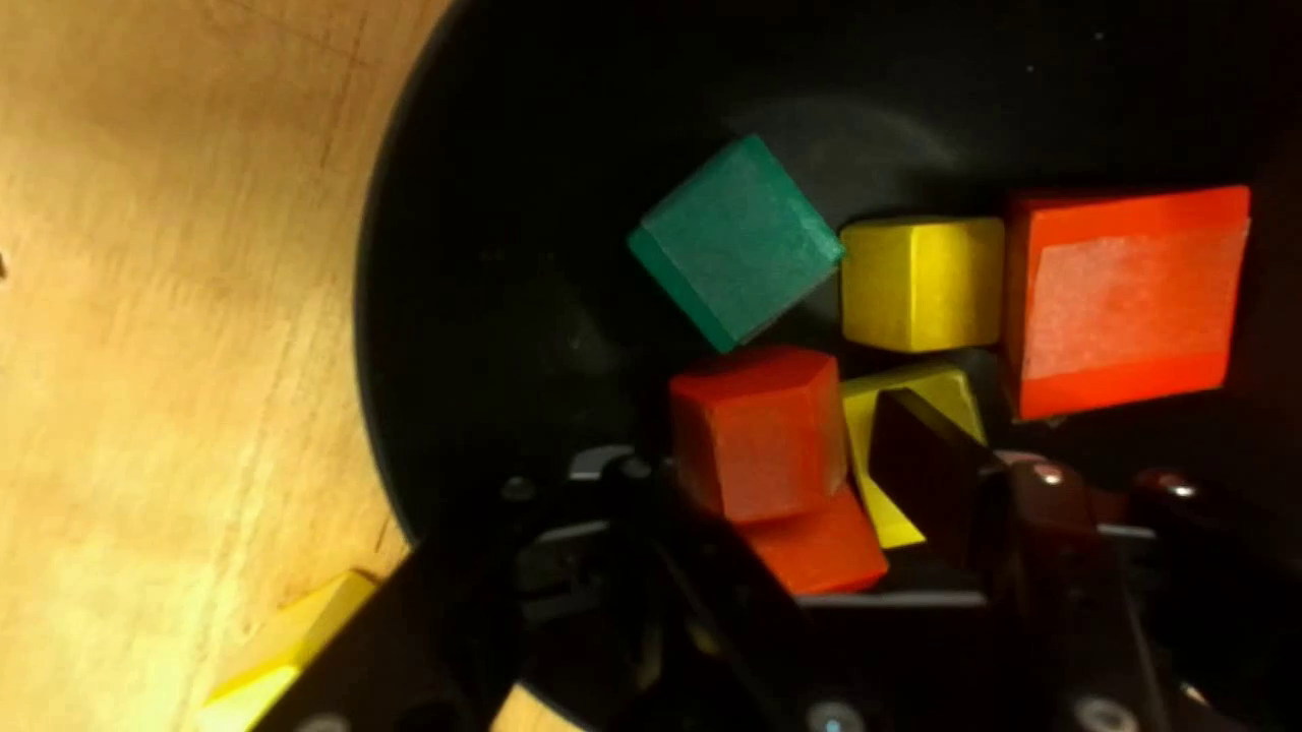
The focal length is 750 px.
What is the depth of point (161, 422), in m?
0.187
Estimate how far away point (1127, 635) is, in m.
0.079
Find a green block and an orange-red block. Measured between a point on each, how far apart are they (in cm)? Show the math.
Green block: at (734, 242), depth ≈ 14.8 cm
Orange-red block: at (1123, 262), depth ≈ 13.6 cm
Gap in the image plane ≈ 7.0 cm
Depth gap = 14.8 - 13.6 = 1.2 cm
Total distance = sqrt(gap in the image plane^2 + depth gap^2) = sqrt(7.0^2 + 1.2^2) = 7.1 cm
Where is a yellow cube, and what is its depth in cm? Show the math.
Location: (924, 262)
Edge pixels: (921, 219), (924, 351)
Span in pixels = sqrt((924 - 921)^2 + (351 - 219)^2) = 132 px
Actual span ≈ 2.7 cm
Distance from the camera = focal length * actual span / span in pixels = 750 * 2.7 / 132 = 15.3 cm
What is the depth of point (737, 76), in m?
0.156
